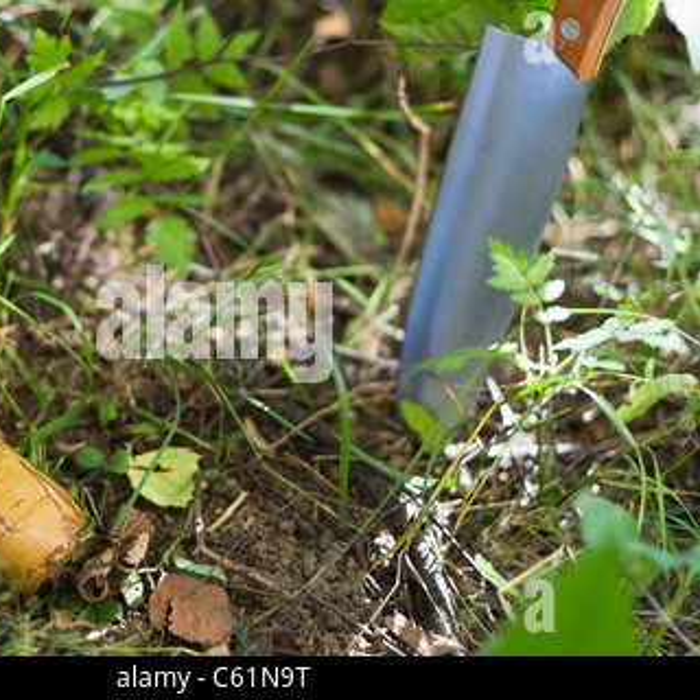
Estimate the camera's range to the twig at (292,57). (Unit: centimeters) Answer in JSON. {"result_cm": 55.4}
how far away is the dry stick at (418,180) from the camera in this shot
(Unit: centimeters) Answer in JSON. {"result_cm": 67.2}
Distance, the metal blade at (486,206) to the dry stick at (418,180)? (Unit: centimeters) Answer in JSON. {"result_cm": 13.3}
What's the depth of the metal blade in this frame? (Unit: centimeters) Answer in JSON. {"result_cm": 54.2}
Depth estimate for the surface at (47,254), please. (Unit: centimeters) Answer in JSON. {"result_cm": 63.4}
Which one's nearer, the surface at (219,563) or the surface at (598,149)? Answer in JSON. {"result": "surface at (219,563)"}
What distance is the surface at (114,386) from the camera at? (Unit: centimeters) Answer in JSON. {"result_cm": 58.2}
